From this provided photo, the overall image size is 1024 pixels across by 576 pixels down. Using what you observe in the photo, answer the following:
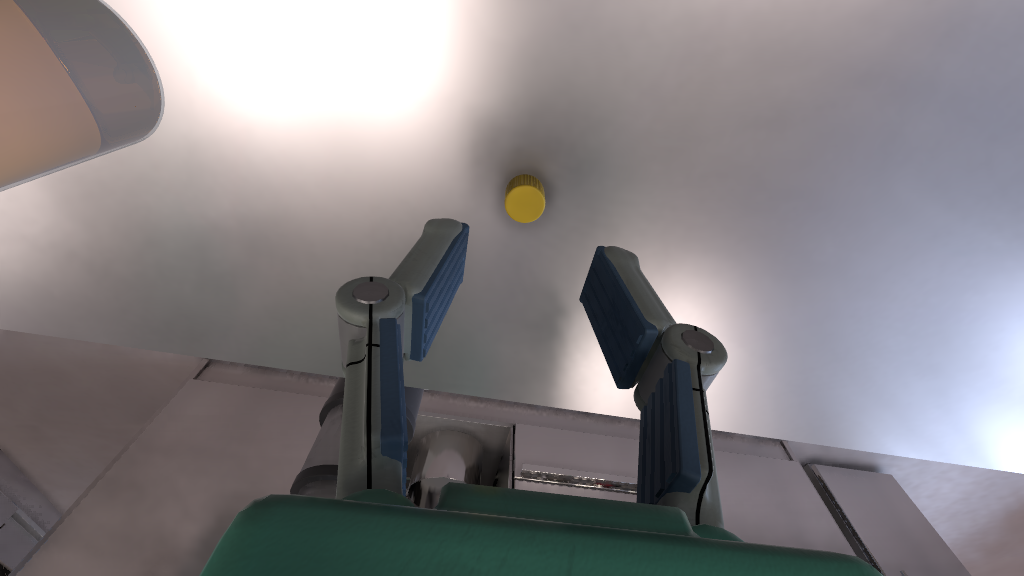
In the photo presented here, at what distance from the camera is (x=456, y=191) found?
185 mm

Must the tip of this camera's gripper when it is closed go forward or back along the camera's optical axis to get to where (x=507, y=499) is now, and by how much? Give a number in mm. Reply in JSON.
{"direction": "back", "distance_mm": 78}

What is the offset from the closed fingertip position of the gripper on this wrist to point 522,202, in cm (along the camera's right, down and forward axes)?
(-0.1, -3.4, 4.6)

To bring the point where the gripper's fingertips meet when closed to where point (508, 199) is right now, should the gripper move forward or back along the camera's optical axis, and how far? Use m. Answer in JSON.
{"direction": "forward", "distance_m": 0.045}

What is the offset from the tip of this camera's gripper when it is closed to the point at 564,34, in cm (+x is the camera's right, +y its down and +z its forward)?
(1.4, -9.2, 2.2)

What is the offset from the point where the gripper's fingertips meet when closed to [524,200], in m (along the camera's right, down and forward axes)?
(0.000, -0.035, 0.045)

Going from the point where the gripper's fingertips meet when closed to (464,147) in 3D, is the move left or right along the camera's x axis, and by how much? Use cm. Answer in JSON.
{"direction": "left", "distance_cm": 2.6}

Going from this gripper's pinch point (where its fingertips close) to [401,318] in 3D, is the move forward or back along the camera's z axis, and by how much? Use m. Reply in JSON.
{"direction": "back", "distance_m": 0.035}

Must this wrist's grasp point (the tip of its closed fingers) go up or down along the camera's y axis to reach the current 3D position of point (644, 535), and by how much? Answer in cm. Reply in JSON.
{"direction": "down", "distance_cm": 3.0}

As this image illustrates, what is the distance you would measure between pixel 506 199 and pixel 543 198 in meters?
0.02

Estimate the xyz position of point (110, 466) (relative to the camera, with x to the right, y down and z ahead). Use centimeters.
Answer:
(-116.1, 51.6, 115.4)

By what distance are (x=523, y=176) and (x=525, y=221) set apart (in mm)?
20

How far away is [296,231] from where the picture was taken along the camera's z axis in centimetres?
19.8

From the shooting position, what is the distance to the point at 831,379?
0.825 ft

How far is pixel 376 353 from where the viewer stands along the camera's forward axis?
0.08 metres

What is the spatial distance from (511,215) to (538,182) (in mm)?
19

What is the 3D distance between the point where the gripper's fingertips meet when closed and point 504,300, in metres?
0.10

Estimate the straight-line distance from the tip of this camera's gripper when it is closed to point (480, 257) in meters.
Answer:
0.08

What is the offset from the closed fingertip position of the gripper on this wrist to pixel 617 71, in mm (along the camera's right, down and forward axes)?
(36, -82, 29)

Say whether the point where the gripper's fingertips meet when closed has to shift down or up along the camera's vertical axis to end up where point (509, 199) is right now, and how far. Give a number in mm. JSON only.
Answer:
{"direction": "up", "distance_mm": 35}
